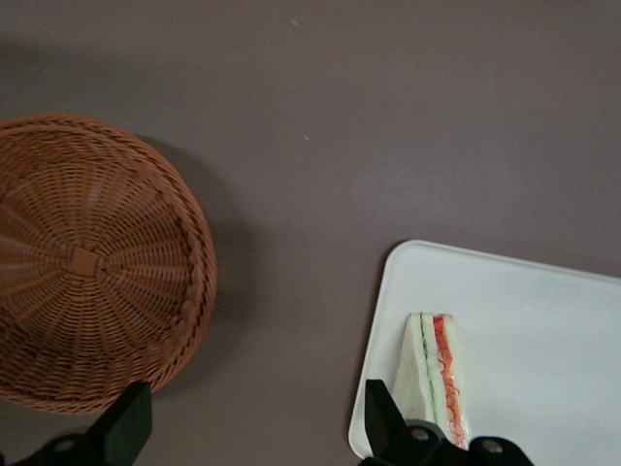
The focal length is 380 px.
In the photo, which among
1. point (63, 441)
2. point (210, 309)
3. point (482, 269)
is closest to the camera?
point (63, 441)

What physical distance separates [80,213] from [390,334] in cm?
35.9

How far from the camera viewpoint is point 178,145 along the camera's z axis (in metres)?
0.401

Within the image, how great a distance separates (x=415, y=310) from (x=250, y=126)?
272mm

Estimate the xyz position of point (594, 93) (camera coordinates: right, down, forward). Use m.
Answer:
(0.308, -0.158, 0.410)

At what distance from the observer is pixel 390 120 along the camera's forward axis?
0.407 meters

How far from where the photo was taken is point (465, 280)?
0.423 meters

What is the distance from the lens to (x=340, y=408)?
1.435ft

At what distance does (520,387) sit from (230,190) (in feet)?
1.325

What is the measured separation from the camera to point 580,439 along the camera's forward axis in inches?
17.59

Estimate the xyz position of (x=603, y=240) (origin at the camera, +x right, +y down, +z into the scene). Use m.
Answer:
(0.330, 0.003, 0.426)

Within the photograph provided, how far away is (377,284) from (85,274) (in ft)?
1.033

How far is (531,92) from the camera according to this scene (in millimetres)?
408

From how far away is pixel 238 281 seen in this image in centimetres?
41.8

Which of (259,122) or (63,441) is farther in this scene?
(259,122)

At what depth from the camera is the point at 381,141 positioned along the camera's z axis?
1.340 ft

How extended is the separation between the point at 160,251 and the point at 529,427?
18.50 inches

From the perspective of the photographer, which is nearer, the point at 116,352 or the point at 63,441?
the point at 63,441

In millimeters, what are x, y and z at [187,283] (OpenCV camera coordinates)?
(-134, 49, 403)

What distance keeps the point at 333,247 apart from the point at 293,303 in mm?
77

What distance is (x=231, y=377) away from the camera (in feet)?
1.406

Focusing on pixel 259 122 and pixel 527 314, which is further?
pixel 527 314

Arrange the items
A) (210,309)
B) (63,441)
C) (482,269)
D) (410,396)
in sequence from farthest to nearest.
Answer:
(482,269)
(410,396)
(210,309)
(63,441)
